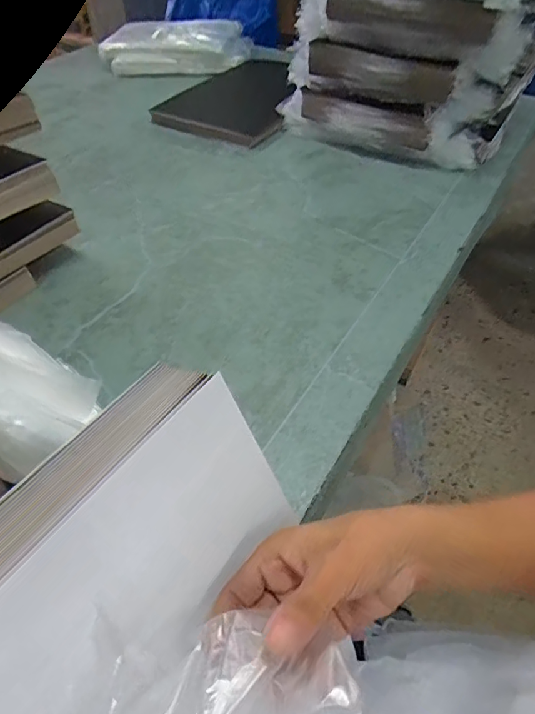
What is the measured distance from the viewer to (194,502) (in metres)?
0.271

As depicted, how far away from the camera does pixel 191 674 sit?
21.2cm

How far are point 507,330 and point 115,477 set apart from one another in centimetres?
181.7

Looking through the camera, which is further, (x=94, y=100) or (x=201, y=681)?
(x=94, y=100)

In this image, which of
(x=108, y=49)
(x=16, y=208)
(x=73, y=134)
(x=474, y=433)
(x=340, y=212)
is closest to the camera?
(x=16, y=208)

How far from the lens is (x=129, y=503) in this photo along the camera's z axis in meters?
0.249

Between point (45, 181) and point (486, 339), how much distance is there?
5.329 ft

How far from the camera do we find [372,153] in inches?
33.38

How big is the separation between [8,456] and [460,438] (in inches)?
53.49

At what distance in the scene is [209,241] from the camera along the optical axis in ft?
2.182

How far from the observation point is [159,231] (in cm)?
69.4

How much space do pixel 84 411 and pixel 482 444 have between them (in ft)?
4.480

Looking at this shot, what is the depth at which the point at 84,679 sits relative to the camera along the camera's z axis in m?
0.204

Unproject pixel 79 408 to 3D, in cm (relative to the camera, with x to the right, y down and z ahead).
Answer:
(-14.1, 3.9, 34.6)

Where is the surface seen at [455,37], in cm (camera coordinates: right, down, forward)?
(27.7, -46.9, 67.7)

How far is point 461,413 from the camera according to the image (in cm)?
150.4

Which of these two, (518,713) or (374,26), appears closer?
(518,713)

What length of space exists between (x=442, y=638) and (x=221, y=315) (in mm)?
392

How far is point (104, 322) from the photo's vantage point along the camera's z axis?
0.567m

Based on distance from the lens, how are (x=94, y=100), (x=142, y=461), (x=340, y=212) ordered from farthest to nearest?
(x=94, y=100)
(x=340, y=212)
(x=142, y=461)

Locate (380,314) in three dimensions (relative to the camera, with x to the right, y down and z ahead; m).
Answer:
(0.137, -0.051, 0.560)

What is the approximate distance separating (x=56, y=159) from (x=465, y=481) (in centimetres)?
132.5

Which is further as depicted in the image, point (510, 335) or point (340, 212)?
point (510, 335)
